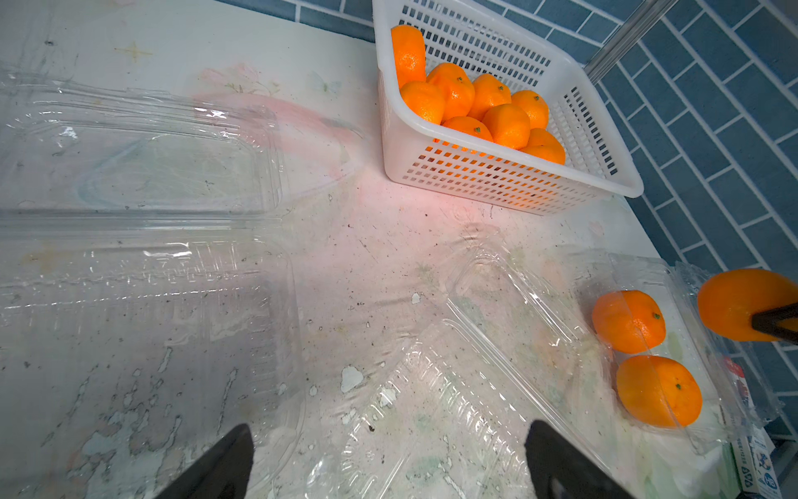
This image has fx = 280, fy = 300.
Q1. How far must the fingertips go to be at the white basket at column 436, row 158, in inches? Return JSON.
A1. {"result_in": 9.9}

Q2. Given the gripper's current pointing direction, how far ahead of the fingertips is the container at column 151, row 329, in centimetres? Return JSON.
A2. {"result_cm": 9.8}

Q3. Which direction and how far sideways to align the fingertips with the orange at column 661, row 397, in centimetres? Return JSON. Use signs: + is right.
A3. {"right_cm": 29.0}

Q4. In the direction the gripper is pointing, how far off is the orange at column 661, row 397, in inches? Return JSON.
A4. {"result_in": 5.7}

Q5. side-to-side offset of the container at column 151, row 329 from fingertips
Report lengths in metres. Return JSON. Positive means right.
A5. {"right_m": -0.171}

